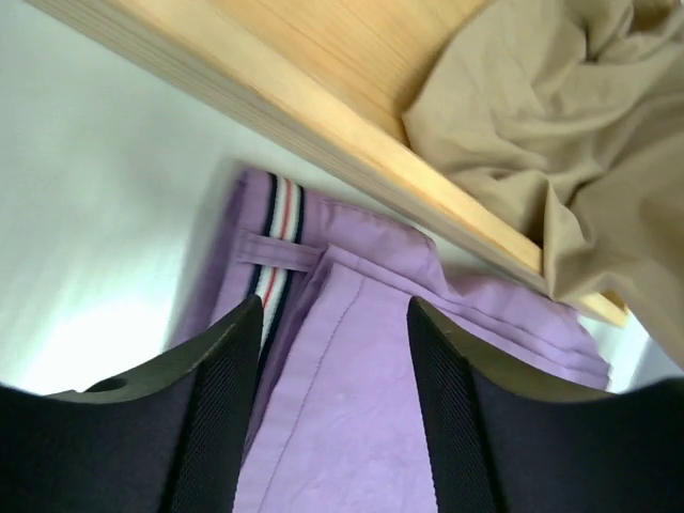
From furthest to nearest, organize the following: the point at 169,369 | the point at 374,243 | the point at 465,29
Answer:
the point at 465,29
the point at 374,243
the point at 169,369

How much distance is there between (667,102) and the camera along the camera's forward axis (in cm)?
31.2

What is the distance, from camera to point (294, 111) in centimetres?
14.0

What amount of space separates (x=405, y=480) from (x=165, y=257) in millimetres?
222

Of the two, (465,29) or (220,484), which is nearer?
(220,484)

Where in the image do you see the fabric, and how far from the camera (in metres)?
[353, 406], 0.223 metres

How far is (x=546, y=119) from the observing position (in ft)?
0.93

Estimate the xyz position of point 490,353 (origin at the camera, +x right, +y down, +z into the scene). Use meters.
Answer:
(0.033, 0.021, 0.095)

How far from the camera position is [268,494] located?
7.78 inches

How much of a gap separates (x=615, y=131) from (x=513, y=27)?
116 millimetres

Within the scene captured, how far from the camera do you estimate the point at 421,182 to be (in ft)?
0.61

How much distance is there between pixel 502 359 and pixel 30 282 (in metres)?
0.16

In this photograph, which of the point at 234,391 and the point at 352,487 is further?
the point at 352,487

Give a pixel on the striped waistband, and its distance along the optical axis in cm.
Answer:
(280, 229), 18.1 cm

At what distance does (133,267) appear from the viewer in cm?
16.8

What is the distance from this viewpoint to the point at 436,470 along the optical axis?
110 mm

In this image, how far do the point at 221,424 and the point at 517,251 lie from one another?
207 mm

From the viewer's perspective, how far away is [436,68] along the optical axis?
0.23 m

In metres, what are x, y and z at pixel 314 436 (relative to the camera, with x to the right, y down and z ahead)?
(-0.014, 0.089, 0.210)
